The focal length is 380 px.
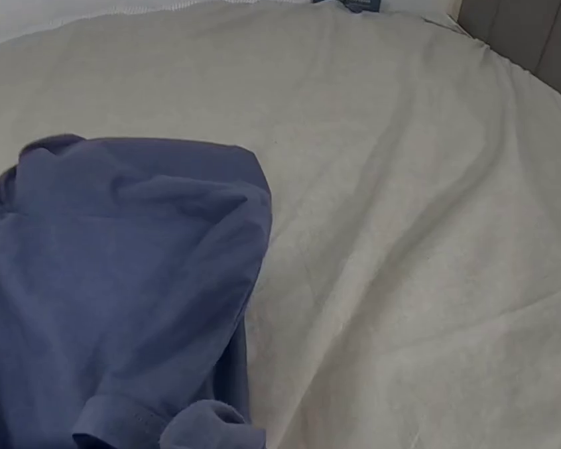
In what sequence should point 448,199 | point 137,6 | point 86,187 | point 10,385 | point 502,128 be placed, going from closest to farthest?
point 10,385 → point 86,187 → point 448,199 → point 502,128 → point 137,6

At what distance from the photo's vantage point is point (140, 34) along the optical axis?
1.728 ft

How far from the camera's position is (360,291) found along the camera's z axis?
20.7 centimetres

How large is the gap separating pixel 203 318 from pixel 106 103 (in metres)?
0.28

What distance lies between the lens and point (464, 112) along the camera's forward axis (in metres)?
0.40

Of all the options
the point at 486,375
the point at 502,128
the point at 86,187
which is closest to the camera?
the point at 486,375

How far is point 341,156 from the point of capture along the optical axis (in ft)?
0.98

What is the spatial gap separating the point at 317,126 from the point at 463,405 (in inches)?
9.66

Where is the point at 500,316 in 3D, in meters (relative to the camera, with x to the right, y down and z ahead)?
(0.142, 0.049, 0.212)

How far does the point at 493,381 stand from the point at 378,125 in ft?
0.79

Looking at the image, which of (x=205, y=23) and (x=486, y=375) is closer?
(x=486, y=375)

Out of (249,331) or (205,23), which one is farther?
(205,23)

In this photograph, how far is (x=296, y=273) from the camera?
212 mm

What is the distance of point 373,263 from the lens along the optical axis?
0.728 ft

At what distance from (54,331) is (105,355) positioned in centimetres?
3.4

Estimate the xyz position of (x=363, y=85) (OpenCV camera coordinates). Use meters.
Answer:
(0.096, -0.159, 0.411)

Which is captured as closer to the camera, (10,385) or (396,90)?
(10,385)

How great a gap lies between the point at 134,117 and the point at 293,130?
0.14 m

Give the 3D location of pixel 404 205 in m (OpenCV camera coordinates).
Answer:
(0.088, -0.016, 0.262)

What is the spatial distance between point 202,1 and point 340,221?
0.70m

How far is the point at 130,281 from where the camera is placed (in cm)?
17.8

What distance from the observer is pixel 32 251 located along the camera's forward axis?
0.19 meters

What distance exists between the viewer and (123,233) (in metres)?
0.20
